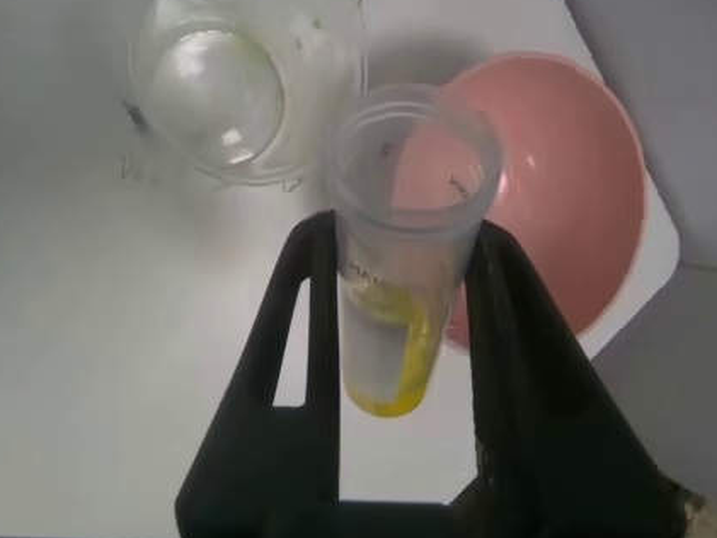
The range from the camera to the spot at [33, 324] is 10.3 in.
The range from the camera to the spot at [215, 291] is 11.5 in.
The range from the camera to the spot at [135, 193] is 10.6 in.
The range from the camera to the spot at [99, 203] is 10.4 in.
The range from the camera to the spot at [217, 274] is 11.4 in.
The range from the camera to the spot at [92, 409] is 11.0 in.
